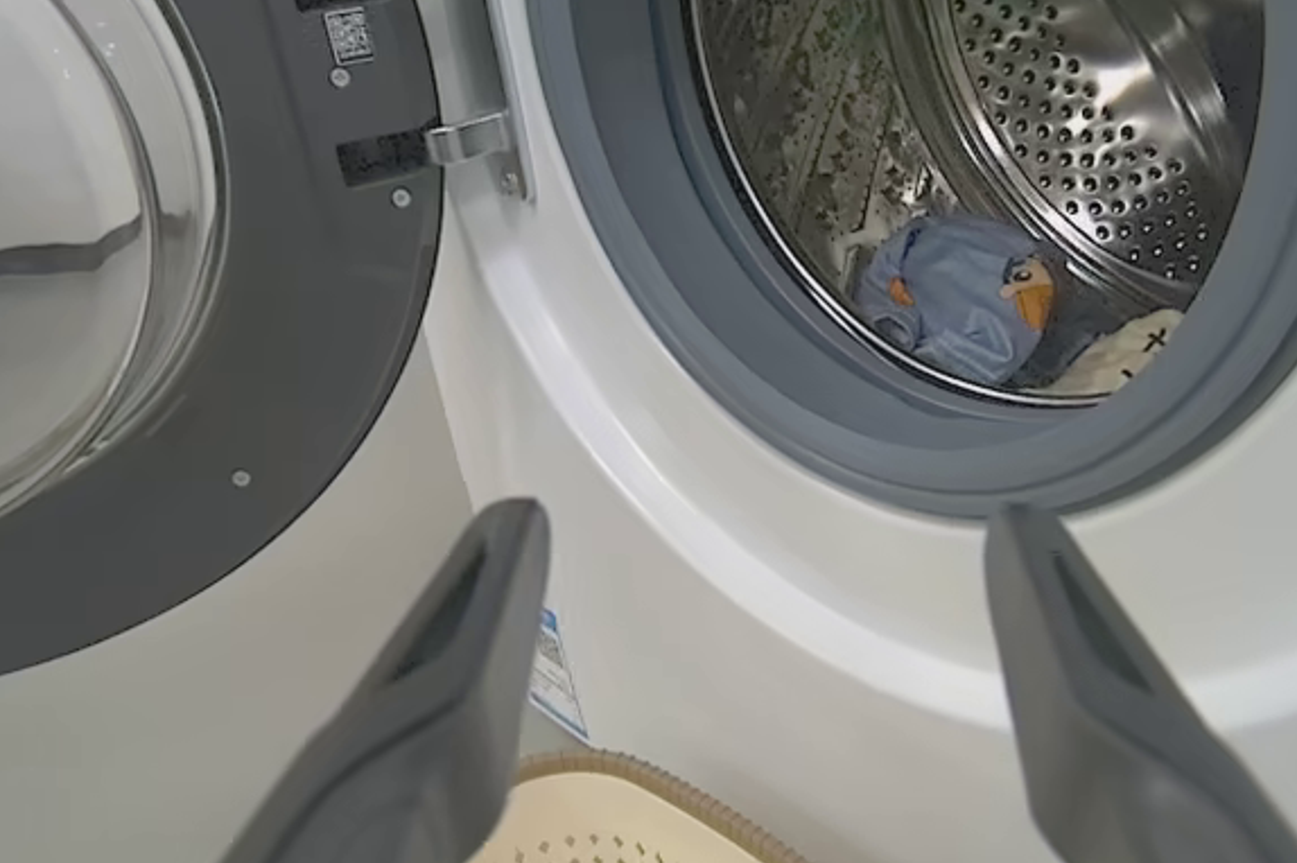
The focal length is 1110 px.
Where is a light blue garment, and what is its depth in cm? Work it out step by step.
Position in the image: (952, 317)
Edge pixels: (869, 263), (1021, 314)
Apparent size = √((1021 - 869)² + (314 - 263)²) = 160 px
Physical size ≈ 8.2 cm
Distance from the camera = focal length × physical size / apparent size = 1110 × 8.2 / 160 = 56.9 cm
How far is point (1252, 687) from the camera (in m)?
0.321
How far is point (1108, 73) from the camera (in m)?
0.632
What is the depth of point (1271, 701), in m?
0.315
